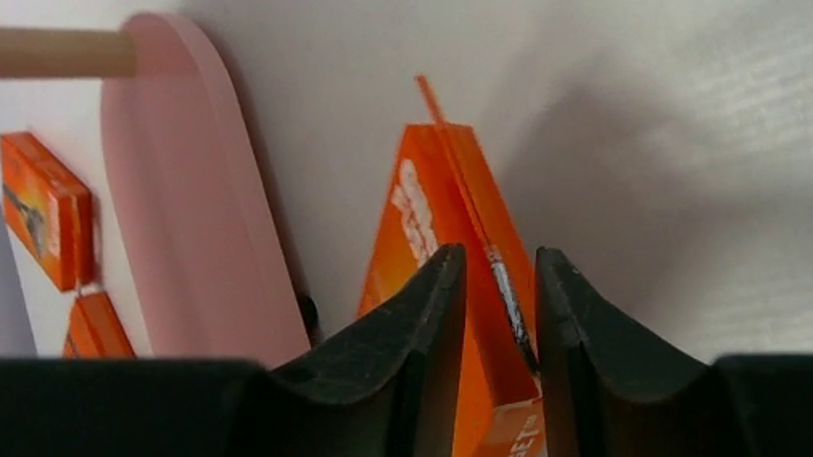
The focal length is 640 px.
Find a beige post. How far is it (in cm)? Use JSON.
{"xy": [23, 52], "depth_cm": 34.9}
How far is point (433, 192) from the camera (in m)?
0.172
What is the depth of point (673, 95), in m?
0.201
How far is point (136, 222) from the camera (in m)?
0.428
